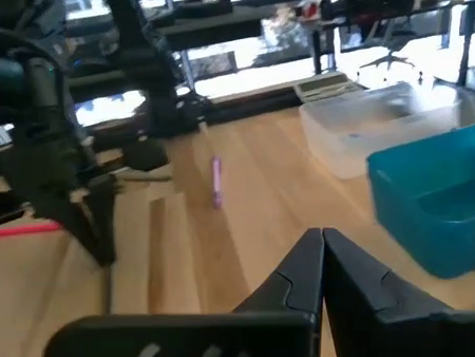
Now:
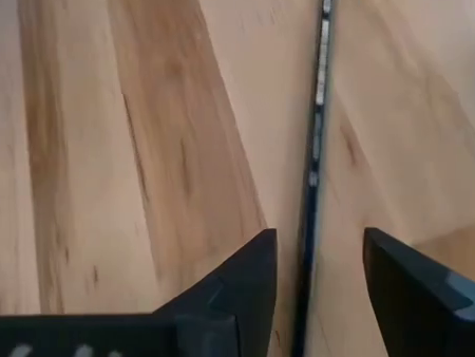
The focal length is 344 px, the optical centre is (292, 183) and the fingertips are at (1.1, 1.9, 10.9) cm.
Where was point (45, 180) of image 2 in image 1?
[155, 302]
